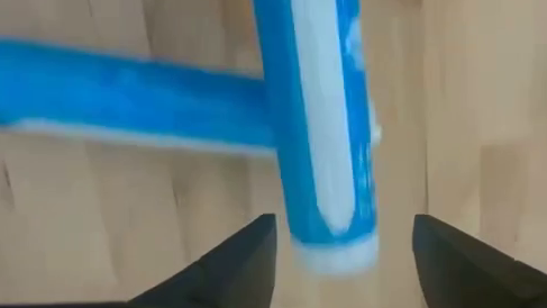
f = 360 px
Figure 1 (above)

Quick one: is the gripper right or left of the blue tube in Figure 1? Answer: Right.
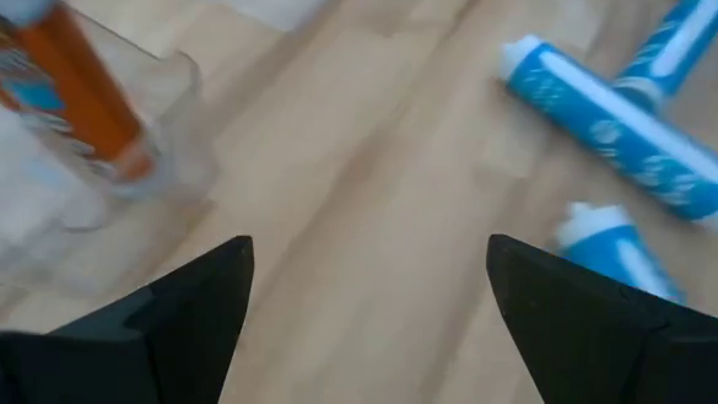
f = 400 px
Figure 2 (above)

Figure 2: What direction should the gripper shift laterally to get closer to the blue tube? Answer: Right.
